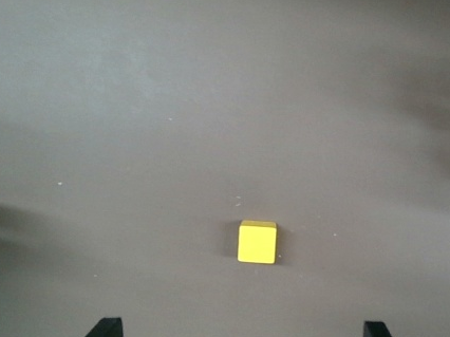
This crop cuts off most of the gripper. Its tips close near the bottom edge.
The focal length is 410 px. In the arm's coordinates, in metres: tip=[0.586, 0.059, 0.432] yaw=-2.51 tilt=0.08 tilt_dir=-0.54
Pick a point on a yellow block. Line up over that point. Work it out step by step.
Yellow block: pixel (256, 236)
Going straight down, the gripper lands at: (274, 210)
Gap right in the image ≈ -0.023 m
Gap up in the image ≈ -0.029 m
Image right, in the arm's axes = (cos(yaw), sin(yaw)) = (cos(-2.51), sin(-2.51)) = (-0.807, -0.590)
Image up, in the arm's axes = (-sin(yaw), cos(yaw)) = (0.590, -0.807)
Move = gap right × image right + gap up × image up = -0.023 × (-0.807, -0.590) + (-0.029) × (0.590, -0.807) = (0.001, 0.037) m
Target = tip + move = (0.586, 0.059) + (0.001, 0.037) = (0.587, 0.096) m
Distance to move = √(0.001² + 0.037²) = 0.037 m
Already lined up (within 0.02 m)? 0.037 ≥ 0.02, so no
